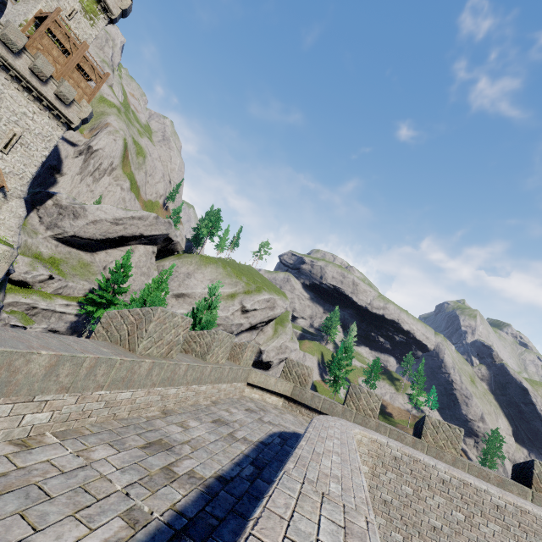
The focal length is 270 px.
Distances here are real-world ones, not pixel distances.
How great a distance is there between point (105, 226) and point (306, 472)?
142 ft

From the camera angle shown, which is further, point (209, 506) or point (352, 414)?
point (352, 414)

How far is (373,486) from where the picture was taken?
6.94 meters

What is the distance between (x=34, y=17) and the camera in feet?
90.0

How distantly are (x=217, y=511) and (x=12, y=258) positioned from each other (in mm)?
3858

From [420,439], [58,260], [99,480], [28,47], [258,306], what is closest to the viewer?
[99,480]

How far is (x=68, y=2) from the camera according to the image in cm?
2956

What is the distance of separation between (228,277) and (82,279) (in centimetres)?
2186

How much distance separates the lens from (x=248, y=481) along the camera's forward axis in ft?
14.6

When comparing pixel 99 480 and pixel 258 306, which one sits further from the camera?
pixel 258 306

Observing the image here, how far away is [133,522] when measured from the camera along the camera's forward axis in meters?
2.79

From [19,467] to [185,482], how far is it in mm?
1934

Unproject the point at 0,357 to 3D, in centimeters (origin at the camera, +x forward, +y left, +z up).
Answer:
(287, 287, -92)

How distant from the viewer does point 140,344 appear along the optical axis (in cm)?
521

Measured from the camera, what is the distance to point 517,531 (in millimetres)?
6082

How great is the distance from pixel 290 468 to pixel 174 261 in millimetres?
46710

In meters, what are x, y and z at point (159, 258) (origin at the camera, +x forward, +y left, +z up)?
(50.34, 20.69, 2.28)

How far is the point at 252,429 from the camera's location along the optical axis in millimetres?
7184

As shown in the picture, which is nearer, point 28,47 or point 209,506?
point 209,506

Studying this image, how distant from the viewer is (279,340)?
5884 centimetres

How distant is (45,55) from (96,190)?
30600mm

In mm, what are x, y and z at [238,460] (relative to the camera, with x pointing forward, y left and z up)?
(5082, 611, -3549)

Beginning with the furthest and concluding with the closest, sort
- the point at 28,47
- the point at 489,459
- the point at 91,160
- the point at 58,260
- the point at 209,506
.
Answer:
1. the point at 489,459
2. the point at 91,160
3. the point at 58,260
4. the point at 28,47
5. the point at 209,506
